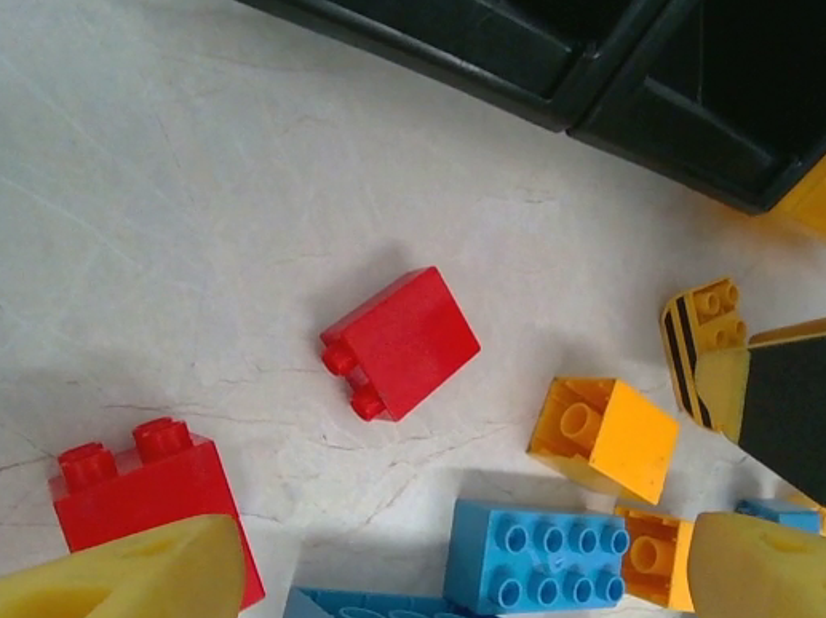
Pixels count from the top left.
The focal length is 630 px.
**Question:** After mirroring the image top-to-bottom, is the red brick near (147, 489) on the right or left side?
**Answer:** Left.

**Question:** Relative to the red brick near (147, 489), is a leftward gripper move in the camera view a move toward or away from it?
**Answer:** Toward.

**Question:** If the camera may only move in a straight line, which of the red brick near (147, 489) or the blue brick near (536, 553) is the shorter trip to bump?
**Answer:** The red brick.

